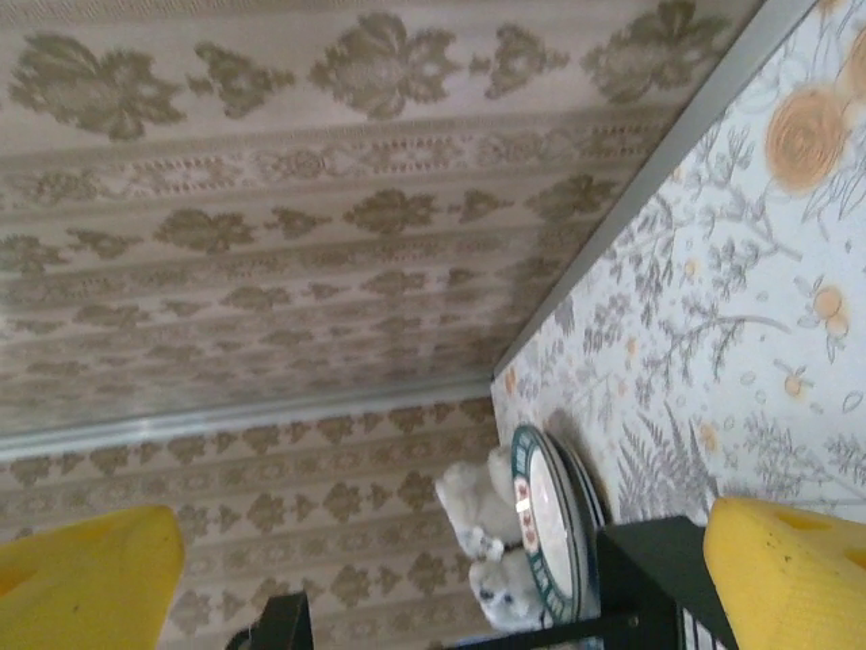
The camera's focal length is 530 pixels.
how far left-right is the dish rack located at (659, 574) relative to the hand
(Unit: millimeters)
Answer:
right 102
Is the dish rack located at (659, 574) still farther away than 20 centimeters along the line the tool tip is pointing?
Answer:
no
